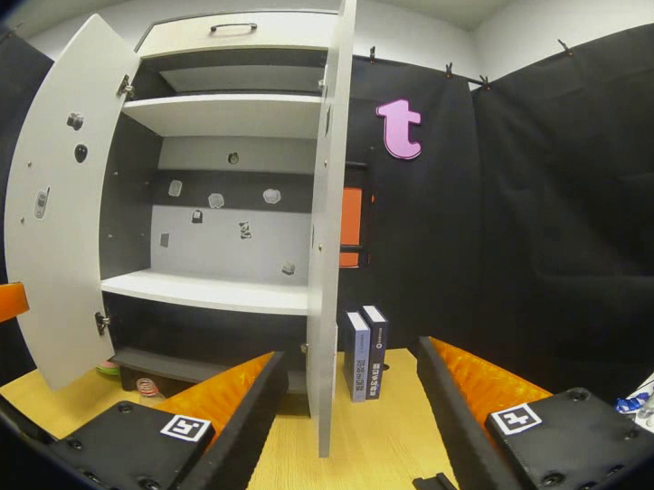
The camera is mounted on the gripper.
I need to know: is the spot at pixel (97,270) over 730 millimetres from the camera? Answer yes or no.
no

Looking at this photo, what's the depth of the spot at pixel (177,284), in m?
about 0.561 metres

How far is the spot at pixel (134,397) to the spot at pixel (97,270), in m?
about 0.341 metres

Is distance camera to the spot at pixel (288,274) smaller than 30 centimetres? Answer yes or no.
no

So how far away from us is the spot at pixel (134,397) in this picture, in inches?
about 18.3 inches

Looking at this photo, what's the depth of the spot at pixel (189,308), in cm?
about 73.3 centimetres

